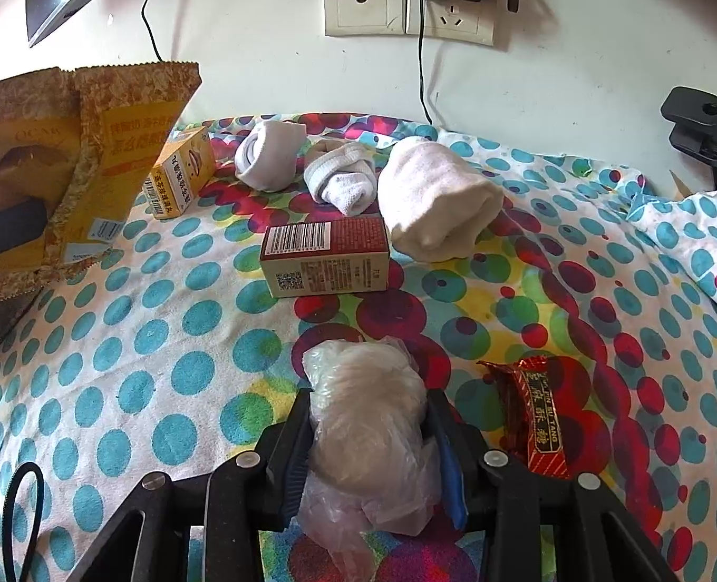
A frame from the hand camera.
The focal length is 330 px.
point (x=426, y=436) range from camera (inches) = 3.8
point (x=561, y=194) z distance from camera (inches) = 9.7
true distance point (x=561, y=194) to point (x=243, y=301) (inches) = 10.8
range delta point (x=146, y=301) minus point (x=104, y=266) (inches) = -1.1
